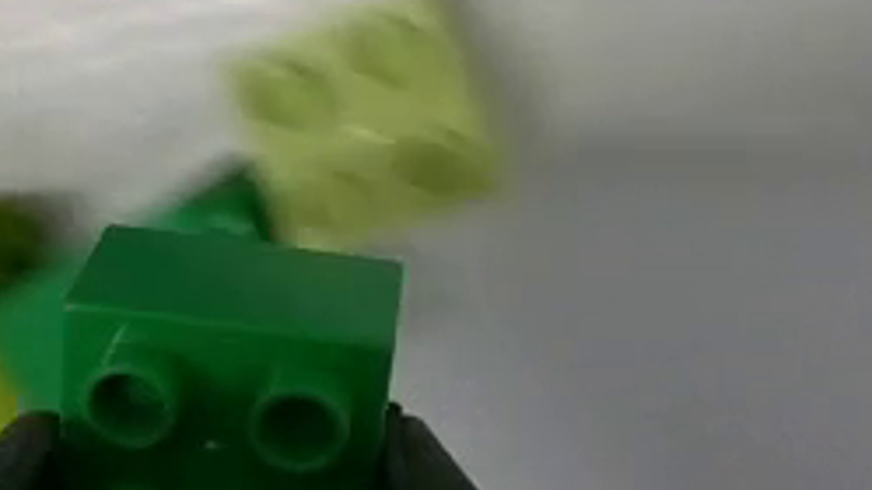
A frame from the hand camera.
In a mirror-image copy of the picture, is the dark green lego at (222, 355) farther left than the pale yellow-green plastic brick at (362, 110)? no
If the pale yellow-green plastic brick at (362, 110) rolls and bumps the dark green lego at (222, 355), does the dark green lego at (222, 355) get pushed left or right as the camera sees it? left
